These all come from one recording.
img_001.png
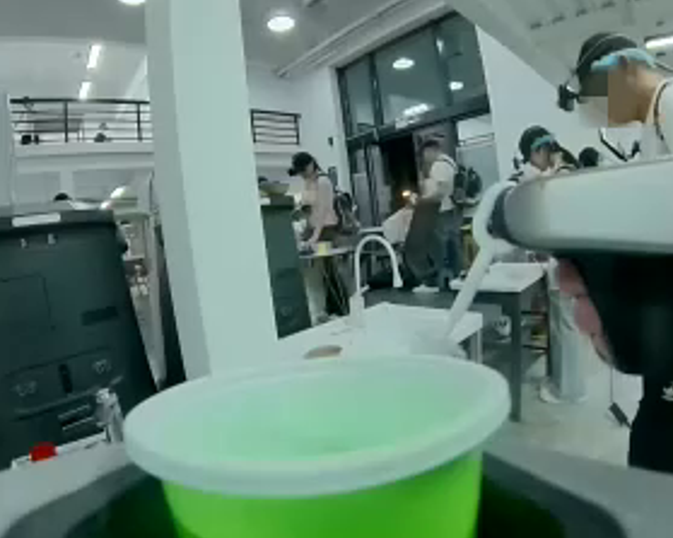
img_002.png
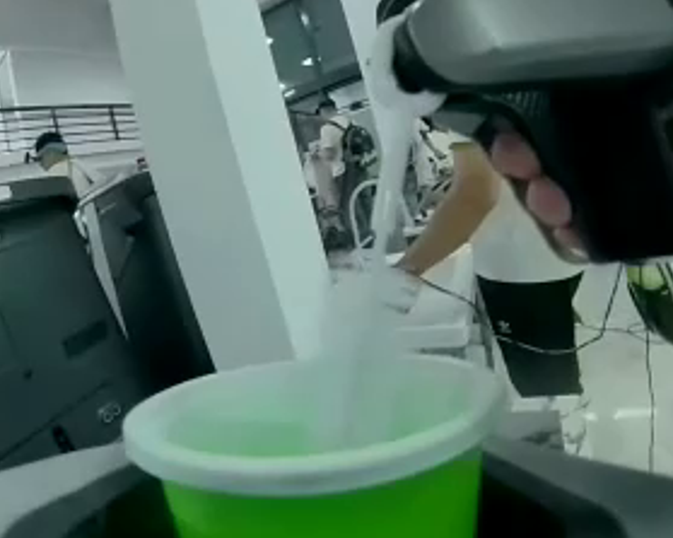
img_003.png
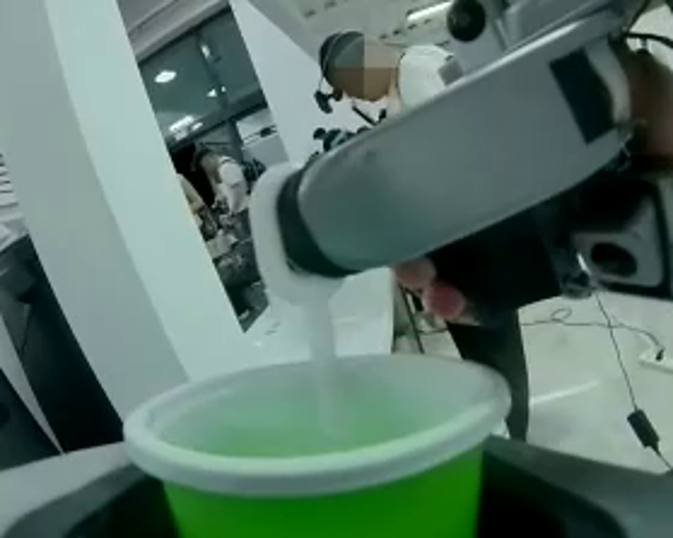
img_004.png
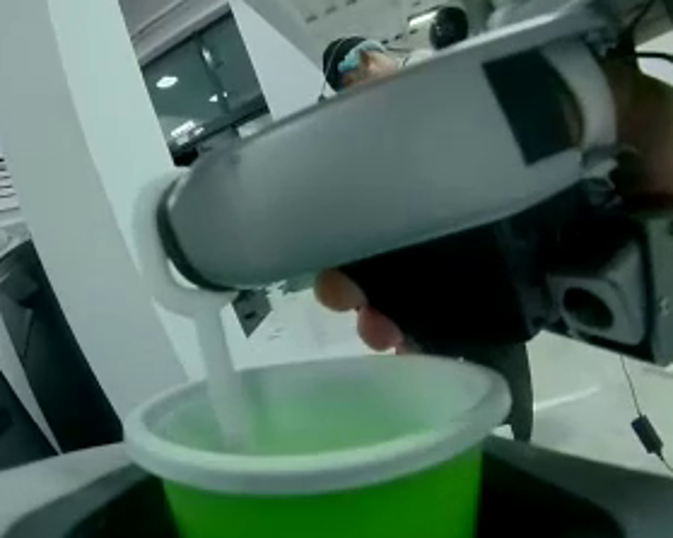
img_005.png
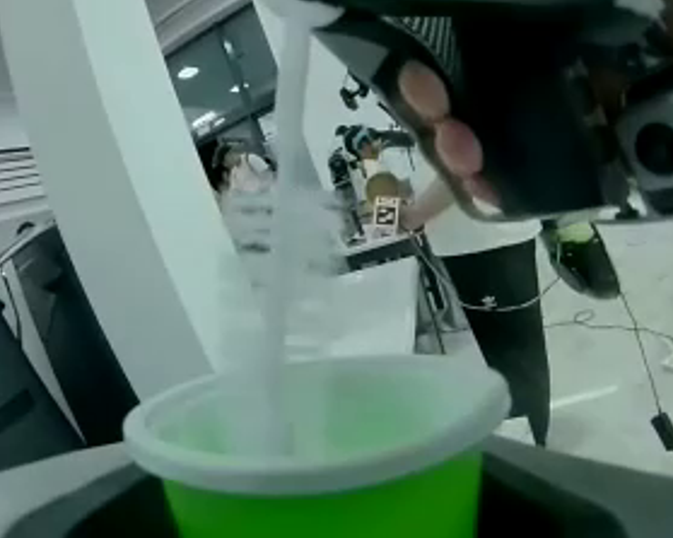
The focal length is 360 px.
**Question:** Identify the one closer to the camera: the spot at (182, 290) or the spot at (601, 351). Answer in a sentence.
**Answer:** The closer one is the spot at (182, 290).

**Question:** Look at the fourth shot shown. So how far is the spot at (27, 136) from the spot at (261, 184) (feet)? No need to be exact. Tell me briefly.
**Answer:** Roughly 2 ft in a straight line.

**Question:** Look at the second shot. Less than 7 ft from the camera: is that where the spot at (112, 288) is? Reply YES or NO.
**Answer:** YES

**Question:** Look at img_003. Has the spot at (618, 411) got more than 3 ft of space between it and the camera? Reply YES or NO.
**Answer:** YES

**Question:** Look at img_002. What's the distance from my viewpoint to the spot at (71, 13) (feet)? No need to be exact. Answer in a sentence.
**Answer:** I'd say 12 ft.

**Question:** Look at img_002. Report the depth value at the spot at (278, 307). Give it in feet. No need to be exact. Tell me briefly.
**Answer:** 2 ft.

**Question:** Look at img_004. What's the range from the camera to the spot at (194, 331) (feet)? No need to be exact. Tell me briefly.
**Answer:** Approximately 2 ft.

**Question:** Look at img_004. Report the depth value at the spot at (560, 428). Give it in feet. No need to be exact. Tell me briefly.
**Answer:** 5 ft from the camera.

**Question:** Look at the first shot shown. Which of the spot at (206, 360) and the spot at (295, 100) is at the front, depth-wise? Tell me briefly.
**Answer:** Looks like the spot at (206, 360).

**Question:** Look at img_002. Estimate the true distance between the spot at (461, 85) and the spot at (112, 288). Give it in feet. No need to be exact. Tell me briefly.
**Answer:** Just about 4 ft.

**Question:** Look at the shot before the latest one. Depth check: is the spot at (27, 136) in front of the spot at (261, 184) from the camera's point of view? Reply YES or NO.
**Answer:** NO

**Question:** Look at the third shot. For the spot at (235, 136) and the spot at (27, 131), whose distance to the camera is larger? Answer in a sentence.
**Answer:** The more distant is the spot at (235, 136).

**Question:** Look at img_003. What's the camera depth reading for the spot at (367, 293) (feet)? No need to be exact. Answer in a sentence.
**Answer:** The depth is 4 ft.

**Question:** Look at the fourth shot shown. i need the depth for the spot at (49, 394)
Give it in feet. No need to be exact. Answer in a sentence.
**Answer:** I'd say 3 ft.

